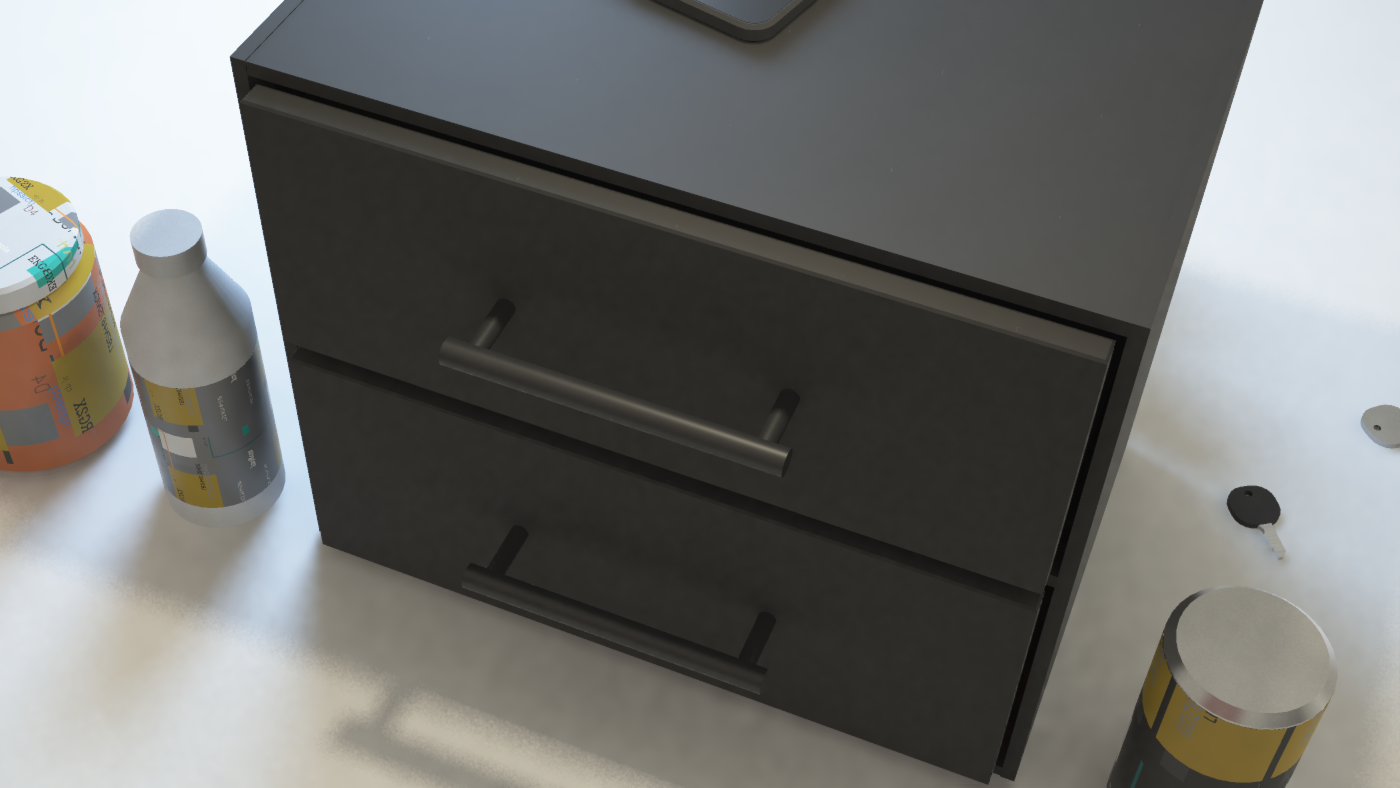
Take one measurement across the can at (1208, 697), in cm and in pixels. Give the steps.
Physical size ~ 6.4 cm
Opposite edges: (1147, 674), (1311, 736)
Size in the image = sqrt((1311 - 1147)**2 + (736 - 674)**2) = 175 px
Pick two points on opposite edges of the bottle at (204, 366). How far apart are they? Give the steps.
Physical size ~ 5.6 cm
Opposite edges: (134, 381), (261, 354)
Size in the image = sqrt((261 - 134)**2 + (381 - 354)**2) = 130 px
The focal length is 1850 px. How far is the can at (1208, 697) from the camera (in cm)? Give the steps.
Depth = focal length * physical size / size in the image = 1850 * 6.4 / 175 = 67.7 cm
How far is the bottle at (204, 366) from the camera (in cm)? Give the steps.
Depth = focal length * physical size / size in the image = 1850 * 5.6 / 130 = 79.7 cm
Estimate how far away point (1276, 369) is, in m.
0.977
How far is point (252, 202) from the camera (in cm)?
104.0
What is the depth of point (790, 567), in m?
0.740
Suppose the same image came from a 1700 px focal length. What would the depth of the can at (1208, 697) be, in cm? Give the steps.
Depth = focal length * physical size / size in the image = 1700 * 6.4 / 175 = 62.2 cm
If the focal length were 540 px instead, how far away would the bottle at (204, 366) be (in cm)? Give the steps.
Depth = focal length * physical size / size in the image = 540 * 5.6 / 130 = 23.3 cm
